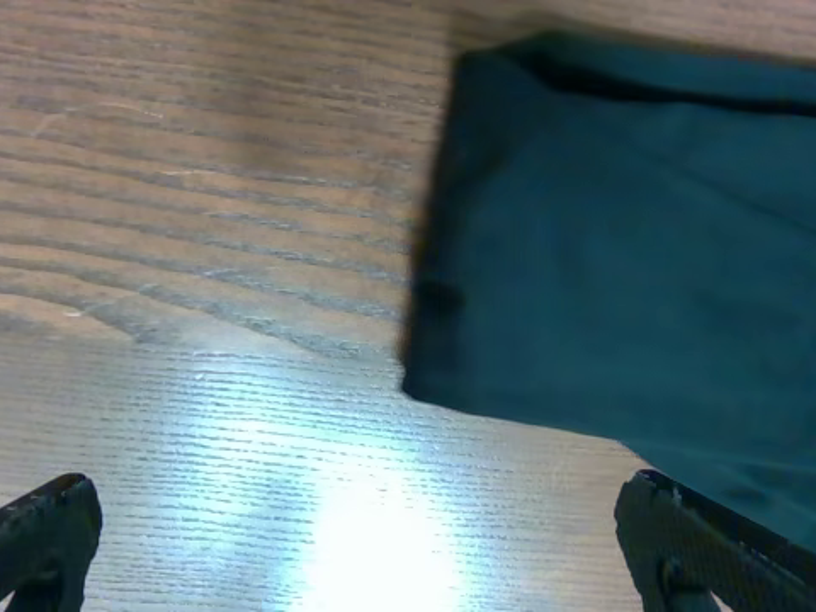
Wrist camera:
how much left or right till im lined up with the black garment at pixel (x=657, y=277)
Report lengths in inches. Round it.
The lateral offset of the black garment at pixel (x=657, y=277) from the gripper fingertips is 5 in to the right.

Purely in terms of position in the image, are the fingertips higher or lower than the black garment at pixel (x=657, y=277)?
The fingertips are lower in the image.

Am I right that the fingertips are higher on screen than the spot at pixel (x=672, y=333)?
No.

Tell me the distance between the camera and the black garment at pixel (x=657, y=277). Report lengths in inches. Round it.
The black garment at pixel (x=657, y=277) appears at a camera distance of 9 in.

